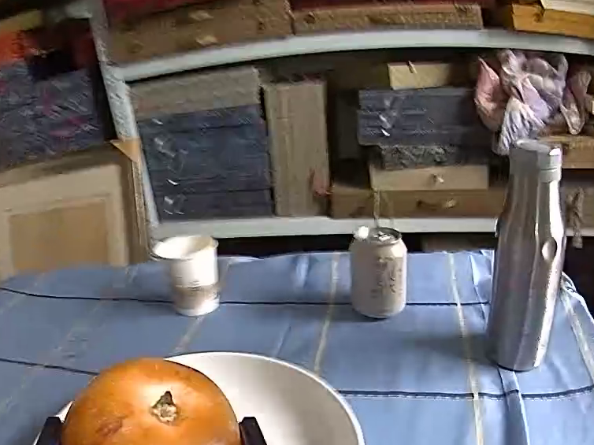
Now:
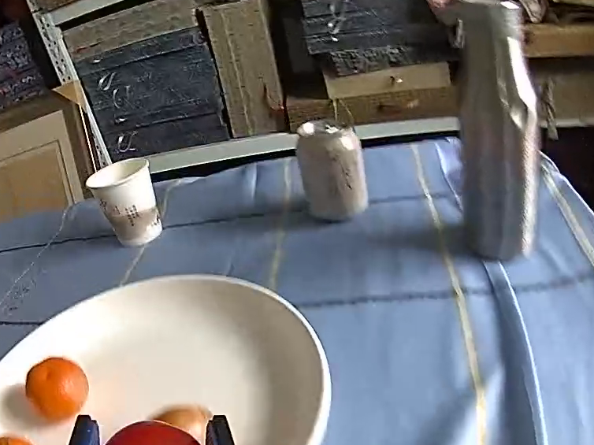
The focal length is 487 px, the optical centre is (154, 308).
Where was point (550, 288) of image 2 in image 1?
[553, 397]
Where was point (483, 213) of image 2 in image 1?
[505, 329]
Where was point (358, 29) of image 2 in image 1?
[409, 126]
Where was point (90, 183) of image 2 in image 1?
[158, 251]
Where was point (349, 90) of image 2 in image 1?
[392, 183]
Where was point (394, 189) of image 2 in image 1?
[429, 294]
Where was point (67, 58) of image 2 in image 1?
[129, 114]
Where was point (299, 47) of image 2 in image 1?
[350, 136]
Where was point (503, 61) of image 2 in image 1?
[541, 205]
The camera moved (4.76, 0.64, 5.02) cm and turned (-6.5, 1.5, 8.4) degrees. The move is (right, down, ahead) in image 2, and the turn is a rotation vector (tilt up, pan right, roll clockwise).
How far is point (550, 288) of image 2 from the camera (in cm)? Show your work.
In image 1: (553, 397)
Lens distortion: too large to triangulate
Depth ≈ 28.3 cm
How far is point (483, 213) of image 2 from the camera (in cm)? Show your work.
In image 1: (505, 329)
Lens distortion: too large to triangulate
Depth ≈ 32.4 cm
